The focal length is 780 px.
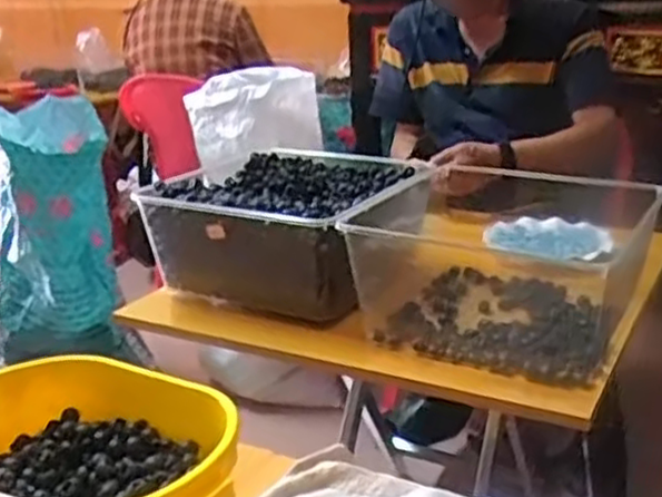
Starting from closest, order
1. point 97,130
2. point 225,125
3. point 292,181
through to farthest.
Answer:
point 292,181 < point 225,125 < point 97,130

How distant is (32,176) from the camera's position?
155.0cm

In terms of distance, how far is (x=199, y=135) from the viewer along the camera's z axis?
1675mm

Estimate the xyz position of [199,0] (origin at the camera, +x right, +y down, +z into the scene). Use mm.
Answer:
(-356, -674, 2158)

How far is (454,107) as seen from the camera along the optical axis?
1714 millimetres

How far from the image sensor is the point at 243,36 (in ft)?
7.037

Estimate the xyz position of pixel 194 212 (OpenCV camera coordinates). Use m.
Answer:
(-0.161, -0.043, 0.937)

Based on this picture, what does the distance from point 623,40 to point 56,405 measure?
1.480m

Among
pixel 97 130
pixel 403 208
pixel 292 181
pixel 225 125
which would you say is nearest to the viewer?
pixel 292 181

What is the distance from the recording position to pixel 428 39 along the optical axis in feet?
5.132

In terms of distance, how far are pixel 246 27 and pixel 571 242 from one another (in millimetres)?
1271

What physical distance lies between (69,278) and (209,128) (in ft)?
1.392

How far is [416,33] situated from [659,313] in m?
0.907

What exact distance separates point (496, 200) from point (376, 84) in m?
0.618

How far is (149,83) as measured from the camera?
207.2 cm

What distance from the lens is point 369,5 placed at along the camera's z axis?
6.169 ft

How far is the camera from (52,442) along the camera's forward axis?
1.998 ft

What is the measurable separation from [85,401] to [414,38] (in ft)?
3.782

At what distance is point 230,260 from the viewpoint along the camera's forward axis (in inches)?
38.39

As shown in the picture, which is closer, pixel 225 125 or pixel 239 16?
pixel 225 125

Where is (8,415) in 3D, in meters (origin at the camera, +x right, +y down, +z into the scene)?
(-0.253, 0.131, 0.632)

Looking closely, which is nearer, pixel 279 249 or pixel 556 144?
pixel 279 249

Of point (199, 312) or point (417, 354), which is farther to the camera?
point (199, 312)
